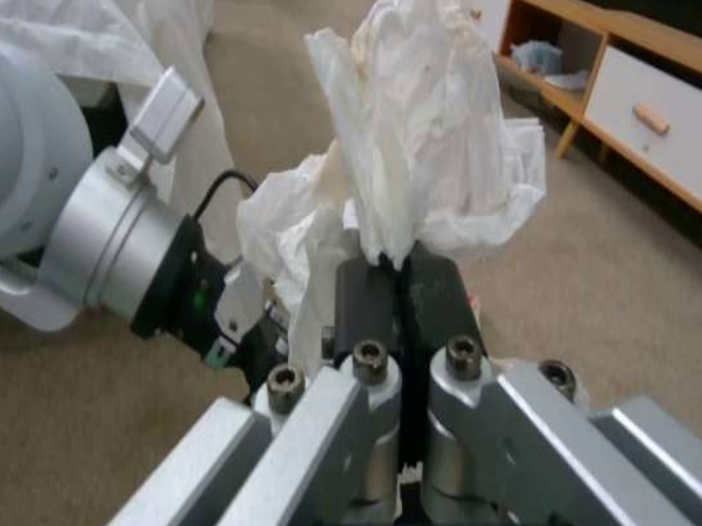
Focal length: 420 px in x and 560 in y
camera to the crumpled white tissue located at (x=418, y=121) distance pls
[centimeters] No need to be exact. 12
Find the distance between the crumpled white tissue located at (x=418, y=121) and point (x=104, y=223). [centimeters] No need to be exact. 21
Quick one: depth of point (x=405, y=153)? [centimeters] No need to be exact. 12
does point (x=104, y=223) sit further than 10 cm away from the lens Yes
